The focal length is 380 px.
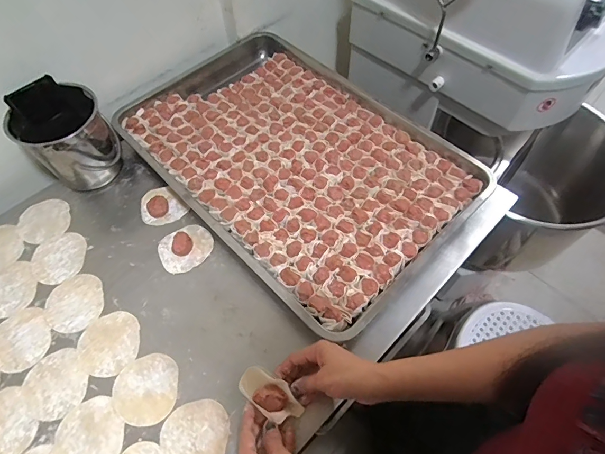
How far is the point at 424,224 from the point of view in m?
0.580

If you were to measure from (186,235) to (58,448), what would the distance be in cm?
31.2

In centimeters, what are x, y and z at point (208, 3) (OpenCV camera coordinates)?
(-18.5, -44.1, 74.3)

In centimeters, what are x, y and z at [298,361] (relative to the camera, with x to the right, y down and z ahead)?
(-0.5, 16.4, 46.0)

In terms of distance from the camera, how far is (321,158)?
654mm

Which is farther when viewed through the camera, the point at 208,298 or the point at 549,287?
the point at 549,287

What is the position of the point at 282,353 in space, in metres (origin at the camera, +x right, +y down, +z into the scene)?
(-0.027, 0.173, 0.513)

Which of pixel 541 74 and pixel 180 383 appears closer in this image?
pixel 180 383

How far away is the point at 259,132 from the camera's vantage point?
68.6cm

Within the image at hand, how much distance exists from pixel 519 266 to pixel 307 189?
2.988 ft

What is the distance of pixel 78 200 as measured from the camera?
657mm

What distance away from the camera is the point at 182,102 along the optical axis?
72.3 cm

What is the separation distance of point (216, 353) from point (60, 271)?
281 mm

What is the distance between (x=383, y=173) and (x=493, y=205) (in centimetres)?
18.7

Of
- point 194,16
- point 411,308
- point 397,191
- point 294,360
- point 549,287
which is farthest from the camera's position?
point 549,287

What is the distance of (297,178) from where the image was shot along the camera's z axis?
2.074 ft

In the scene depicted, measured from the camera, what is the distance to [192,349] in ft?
1.693

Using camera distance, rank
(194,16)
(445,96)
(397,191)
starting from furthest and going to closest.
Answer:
(445,96) > (194,16) > (397,191)

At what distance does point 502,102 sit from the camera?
0.757 meters

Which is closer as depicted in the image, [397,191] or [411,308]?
[411,308]

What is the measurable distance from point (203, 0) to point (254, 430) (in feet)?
2.478

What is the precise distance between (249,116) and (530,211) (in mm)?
1053

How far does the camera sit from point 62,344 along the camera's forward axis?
0.523m
